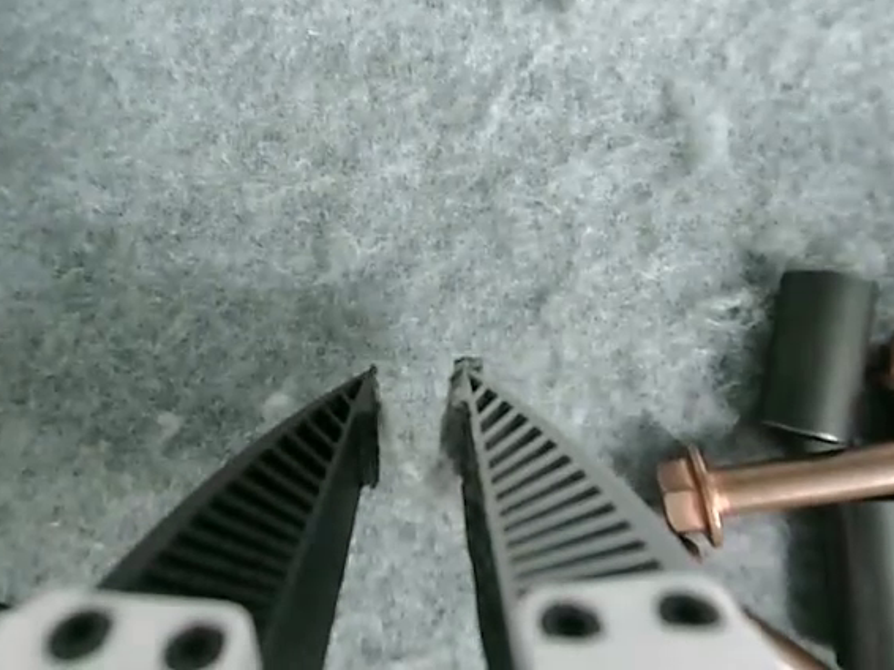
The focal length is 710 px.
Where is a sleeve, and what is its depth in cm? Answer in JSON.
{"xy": [818, 356], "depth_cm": 13.8}
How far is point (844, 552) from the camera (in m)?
0.135
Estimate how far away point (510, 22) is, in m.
0.166
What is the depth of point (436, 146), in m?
0.162
